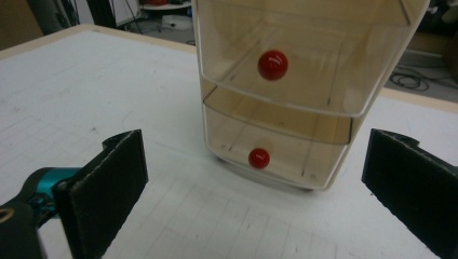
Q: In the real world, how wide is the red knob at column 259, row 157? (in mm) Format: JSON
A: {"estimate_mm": 16}
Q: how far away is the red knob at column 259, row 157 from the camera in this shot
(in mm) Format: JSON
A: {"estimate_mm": 185}
